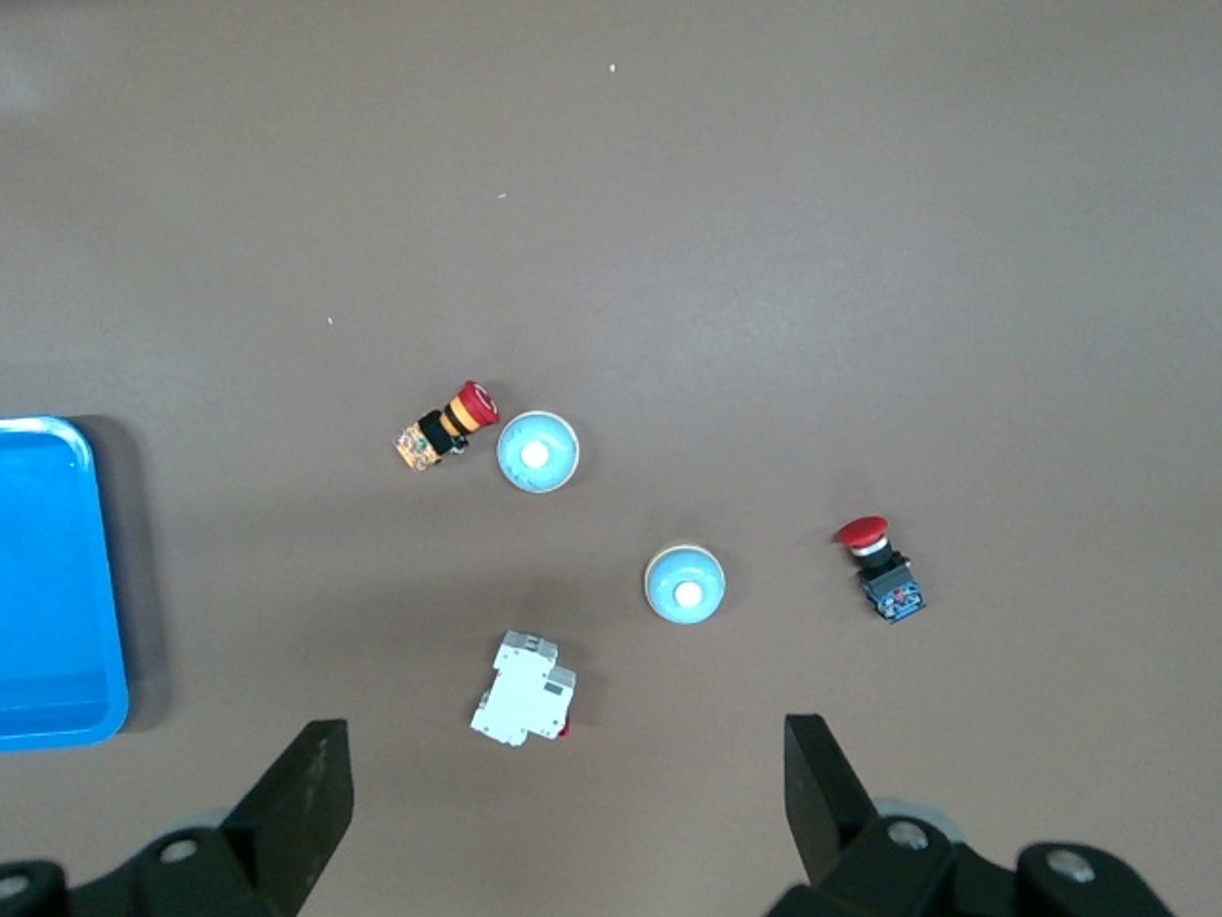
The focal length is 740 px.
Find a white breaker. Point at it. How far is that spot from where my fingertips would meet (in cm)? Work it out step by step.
Where the fingertips would meet: pixel (566, 730), depth ≈ 16.4 cm
White breaker: pixel (527, 698), depth ≈ 57.2 cm
Forward = object depth − fingertip depth = 57.2 − 16.4 = 40.8 cm
Right of the fingertips ≈ -5.7 cm
Down from the fingertips ≈ 12.4 cm
Distance = √(forward² + right² + down²) = √(40.8² + (-5.7)² + 12.4²) = 43.0 cm
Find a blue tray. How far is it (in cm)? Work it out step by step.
Pixel: (62, 658)
Edges: (63, 421), (63, 746)
Span in the image = 746 − 421 = 325 px
True span ≈ 25.8 cm
Distance from the camera = focal length × true span / span in the image = 740 × 25.8 / 325 = 58.7 cm
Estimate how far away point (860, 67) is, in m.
0.556
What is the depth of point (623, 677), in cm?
60.7
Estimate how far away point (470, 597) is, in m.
0.601
